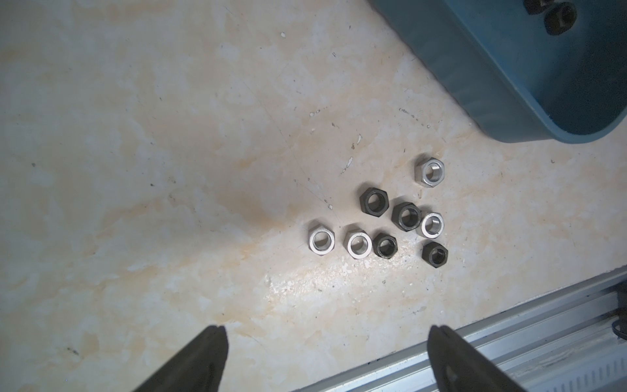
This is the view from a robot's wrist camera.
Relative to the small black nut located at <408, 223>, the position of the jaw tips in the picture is lower.
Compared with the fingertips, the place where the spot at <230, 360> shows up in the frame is lower.
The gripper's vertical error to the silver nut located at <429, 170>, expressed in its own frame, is 2.2 cm up.
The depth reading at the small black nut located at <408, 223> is 21.0 cm.
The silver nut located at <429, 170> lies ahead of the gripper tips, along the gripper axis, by 14.4 cm.
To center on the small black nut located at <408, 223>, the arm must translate right.
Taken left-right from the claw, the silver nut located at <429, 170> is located 10.6 cm right.
